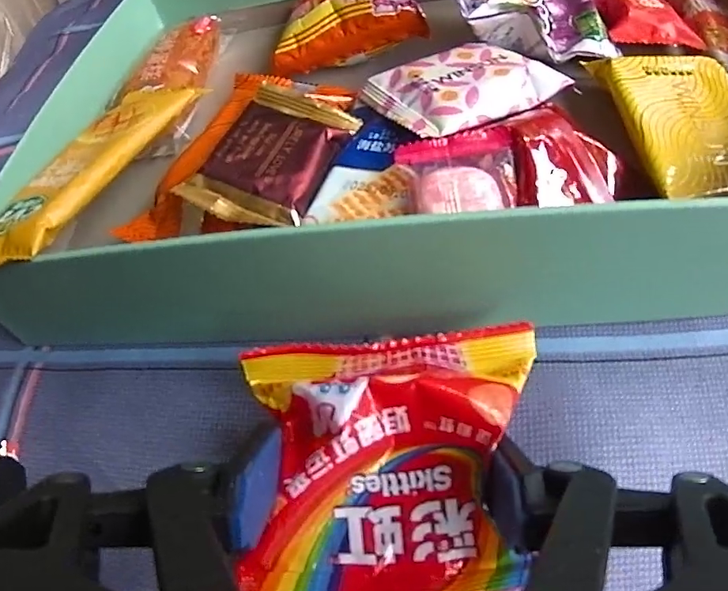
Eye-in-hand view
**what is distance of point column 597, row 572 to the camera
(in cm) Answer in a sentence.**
The depth is 6 centimeters.

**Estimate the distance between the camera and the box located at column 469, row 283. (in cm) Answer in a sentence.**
It's about 17 centimeters away.

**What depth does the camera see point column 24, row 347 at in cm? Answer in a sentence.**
Point column 24, row 347 sits about 23 centimeters away.

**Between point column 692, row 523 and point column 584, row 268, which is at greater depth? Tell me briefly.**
Point column 584, row 268.

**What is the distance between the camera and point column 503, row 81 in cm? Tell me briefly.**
Looks like 22 centimeters.

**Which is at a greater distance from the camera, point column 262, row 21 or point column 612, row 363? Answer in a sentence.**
Point column 262, row 21 is more distant.

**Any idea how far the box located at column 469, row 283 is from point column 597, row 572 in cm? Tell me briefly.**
Just about 11 centimeters.

